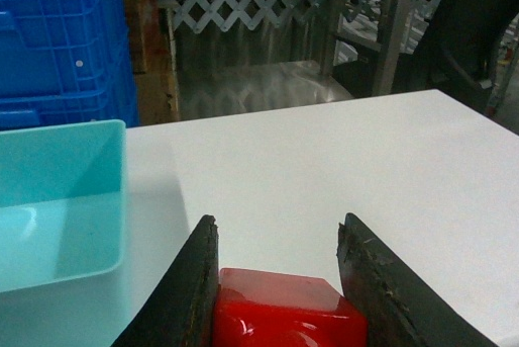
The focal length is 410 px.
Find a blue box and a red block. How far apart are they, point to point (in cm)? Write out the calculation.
Blue box: at (0, 240), depth ~ 44.7 cm
Red block: at (285, 328), depth ~ 7.3 cm
Offset across the image ~ 27.9 cm
Depth offset = 44.7 - 7.3 = 37.4 cm
Total distance = sqrt(offset across the image**2 + depth offset**2) = sqrt(27.9**2 + 37.4**2) = 46.7 cm
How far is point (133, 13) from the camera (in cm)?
101.6
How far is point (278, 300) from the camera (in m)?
0.08
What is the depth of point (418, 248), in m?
0.46
